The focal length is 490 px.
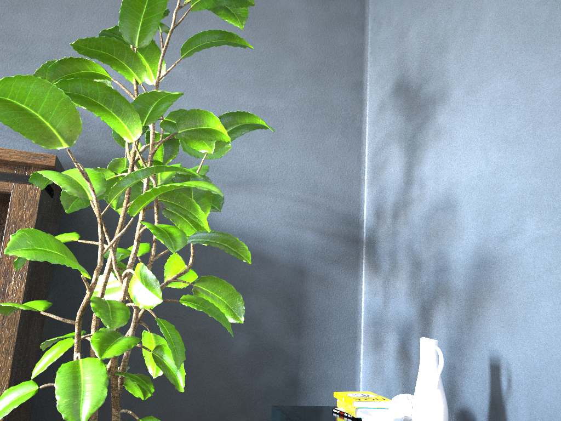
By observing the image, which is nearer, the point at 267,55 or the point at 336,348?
the point at 336,348

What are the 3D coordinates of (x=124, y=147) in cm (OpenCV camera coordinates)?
(-54, -25, 169)

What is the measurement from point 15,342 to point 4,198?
68 cm

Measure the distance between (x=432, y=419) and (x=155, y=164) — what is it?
1095 millimetres

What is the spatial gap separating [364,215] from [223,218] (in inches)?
27.4

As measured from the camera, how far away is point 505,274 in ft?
4.60

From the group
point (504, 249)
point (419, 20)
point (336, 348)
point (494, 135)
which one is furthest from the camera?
point (336, 348)

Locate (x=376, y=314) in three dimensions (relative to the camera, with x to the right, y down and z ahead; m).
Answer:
(0.43, 0.43, 2.15)

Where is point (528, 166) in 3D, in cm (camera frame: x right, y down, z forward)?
(69, -14, 136)

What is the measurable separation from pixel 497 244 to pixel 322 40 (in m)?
1.52

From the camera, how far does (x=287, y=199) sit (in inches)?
90.4

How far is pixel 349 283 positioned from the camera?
230 cm

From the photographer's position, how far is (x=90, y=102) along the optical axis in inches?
51.1

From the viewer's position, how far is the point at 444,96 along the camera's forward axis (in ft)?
5.97

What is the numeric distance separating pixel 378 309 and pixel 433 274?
1.48 feet

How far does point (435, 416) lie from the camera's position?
122 cm

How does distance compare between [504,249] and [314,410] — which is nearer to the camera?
[504,249]

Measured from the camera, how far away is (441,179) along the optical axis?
1.78 meters

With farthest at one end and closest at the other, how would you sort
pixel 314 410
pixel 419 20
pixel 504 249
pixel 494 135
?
pixel 419 20, pixel 314 410, pixel 494 135, pixel 504 249

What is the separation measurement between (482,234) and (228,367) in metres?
1.18

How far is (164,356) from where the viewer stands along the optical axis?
50.3 inches

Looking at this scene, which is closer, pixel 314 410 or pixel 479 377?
pixel 479 377

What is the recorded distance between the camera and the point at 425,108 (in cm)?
194
